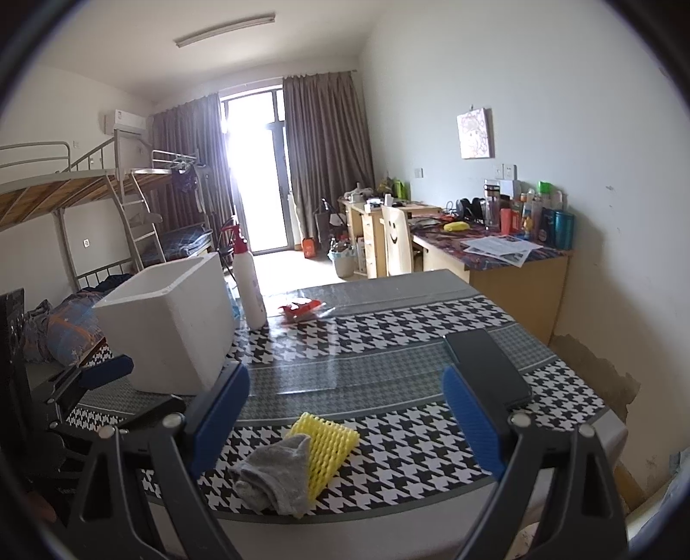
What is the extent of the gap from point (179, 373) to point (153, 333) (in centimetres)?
6.8

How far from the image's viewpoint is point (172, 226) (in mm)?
3398

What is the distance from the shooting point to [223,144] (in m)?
3.084

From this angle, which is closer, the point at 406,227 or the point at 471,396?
the point at 471,396

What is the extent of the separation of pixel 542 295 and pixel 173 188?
14.608 feet

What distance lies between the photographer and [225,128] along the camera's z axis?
3069 mm

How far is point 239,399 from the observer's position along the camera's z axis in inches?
3.84

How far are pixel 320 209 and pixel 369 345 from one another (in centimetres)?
326.8

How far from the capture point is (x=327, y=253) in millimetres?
3514

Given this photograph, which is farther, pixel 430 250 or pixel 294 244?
pixel 294 244

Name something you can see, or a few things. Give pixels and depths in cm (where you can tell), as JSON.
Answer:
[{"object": "red packet", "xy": [302, 309], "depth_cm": 49.2}, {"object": "dark phone", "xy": [487, 366], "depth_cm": 30.3}, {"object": "crumpled grey sock", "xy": [276, 472], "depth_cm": 18.9}, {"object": "white foam box", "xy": [173, 323], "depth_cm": 26.8}, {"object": "table", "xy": [410, 435], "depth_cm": 24.7}, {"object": "yellow foam net sleeve", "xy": [328, 444]}]

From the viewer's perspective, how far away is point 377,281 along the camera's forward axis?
63.4cm

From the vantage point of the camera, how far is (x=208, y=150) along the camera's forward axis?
3060mm

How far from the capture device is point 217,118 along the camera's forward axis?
290.1 centimetres

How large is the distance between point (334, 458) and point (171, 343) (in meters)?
0.238

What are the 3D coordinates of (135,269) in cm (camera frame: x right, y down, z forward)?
(-162.8, -18.8, 155.9)

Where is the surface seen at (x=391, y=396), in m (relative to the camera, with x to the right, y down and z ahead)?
(0.056, 0.126, 0.303)

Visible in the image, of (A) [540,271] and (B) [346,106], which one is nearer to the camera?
(A) [540,271]
